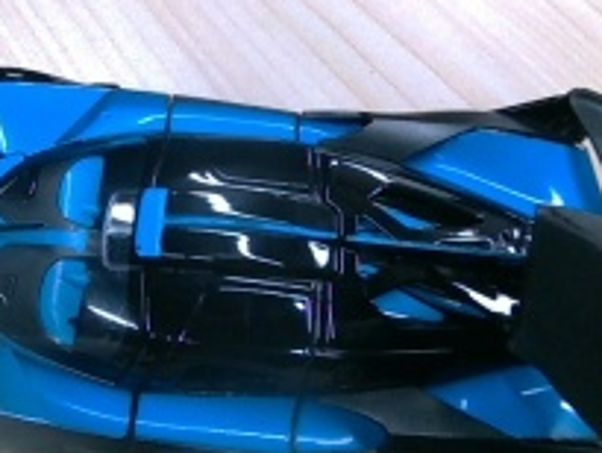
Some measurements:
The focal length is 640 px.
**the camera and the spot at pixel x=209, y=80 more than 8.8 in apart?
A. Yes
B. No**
B. No

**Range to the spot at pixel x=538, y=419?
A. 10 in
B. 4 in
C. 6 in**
B. 4 in

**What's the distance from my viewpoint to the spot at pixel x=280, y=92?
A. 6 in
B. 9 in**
A. 6 in

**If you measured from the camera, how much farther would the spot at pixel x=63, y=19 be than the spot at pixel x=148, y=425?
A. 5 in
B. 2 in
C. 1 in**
B. 2 in

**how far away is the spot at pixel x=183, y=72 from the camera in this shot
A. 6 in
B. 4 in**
A. 6 in

